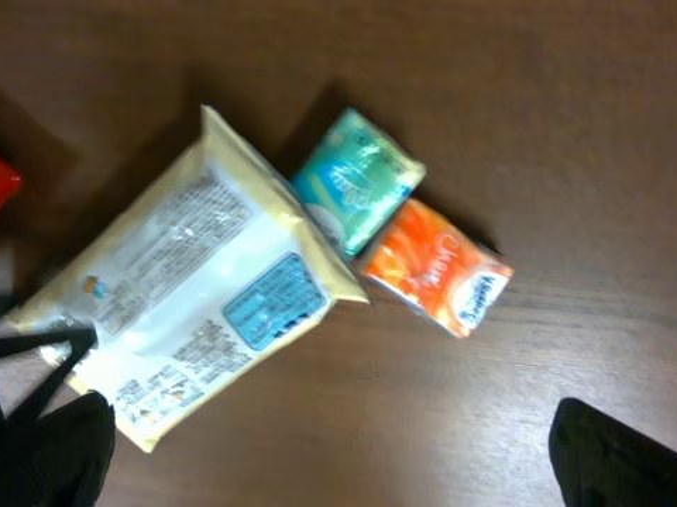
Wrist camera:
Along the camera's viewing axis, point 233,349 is 28.0 centimeters out.
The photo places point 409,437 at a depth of 32.0 centimeters.
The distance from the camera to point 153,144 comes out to 27.7 centimeters.
